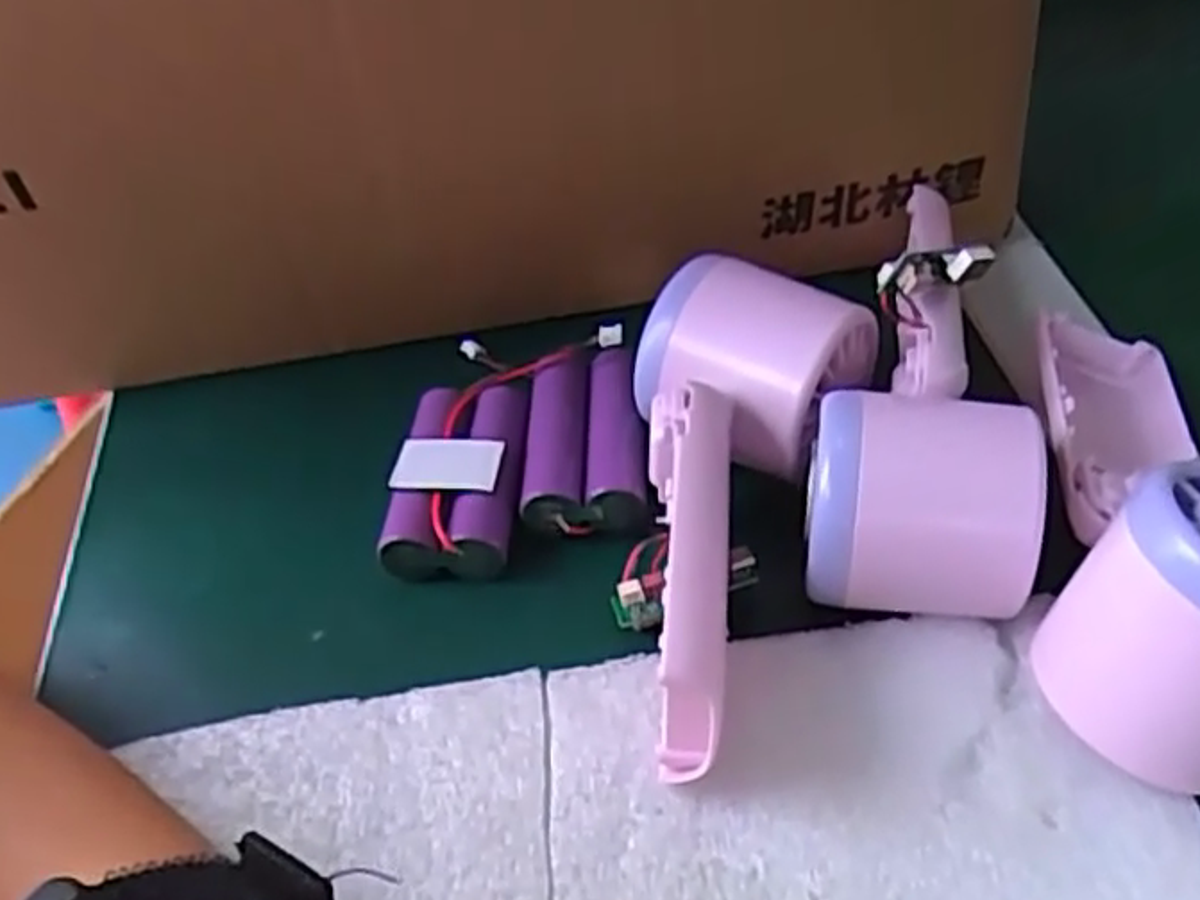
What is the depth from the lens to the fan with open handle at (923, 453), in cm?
31.3
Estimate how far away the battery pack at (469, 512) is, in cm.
34.1
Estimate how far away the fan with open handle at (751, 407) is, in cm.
29.8
